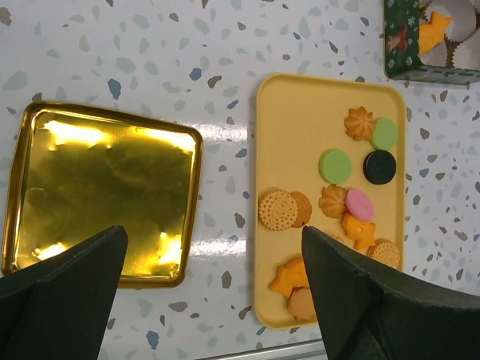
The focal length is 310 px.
What's the distance between the gripper's fingertips and the shiny gold tray located at column 94, row 169 in m?
Answer: Around 0.216 m to the shiny gold tray located at column 94, row 169.
What's the distance between the gripper's fingertips and the fish-shaped orange cookie located at column 433, row 30 in m?
Answer: Around 0.440 m to the fish-shaped orange cookie located at column 433, row 30.
What's the distance between the gripper's fingertips and the yellow tray located at column 301, row 110 in m?
Answer: Around 0.280 m to the yellow tray located at column 301, row 110.
